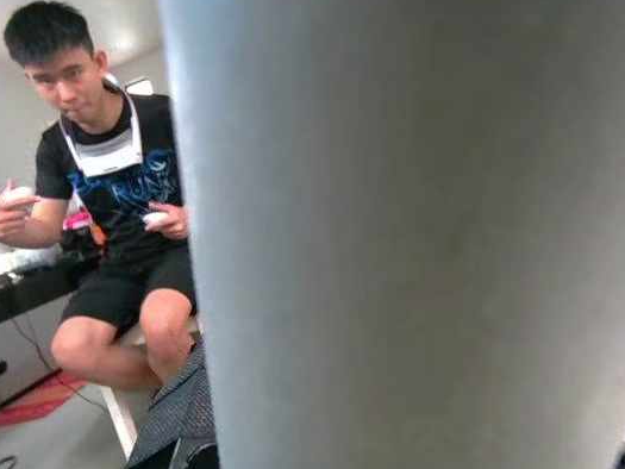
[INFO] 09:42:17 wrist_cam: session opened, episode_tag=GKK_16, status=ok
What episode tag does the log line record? The episode tag recorded is GKK_16.
What's the distance to the spot at (x=122, y=197) from the camera position? Use cm. 114.5
Distance, the spot at (x=387, y=376) to the person seen at (x=108, y=204)? Use cm. 121.6
Depth comparison between the spot at (x=523, y=446) and the person seen at (x=108, y=204): which is farther? person seen at (x=108, y=204)
Tell me how far into the scene the spot at (x=276, y=213) sits, measured from the camera. Use cm. 3.8
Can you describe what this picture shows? A young man in a black T-shirt and shorts sits indoors holding a white object in each hand, while a large blurry grey surface close to the camera blocks most of the view.
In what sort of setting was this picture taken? Indoors, in a room with pale walls
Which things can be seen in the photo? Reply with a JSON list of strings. ["person", "black T-shirt", "black shorts", "white device worn around the neck", "white handheld objects", "large grey surface", "dark tabletop", "cable", "red patterned item on the floor"]
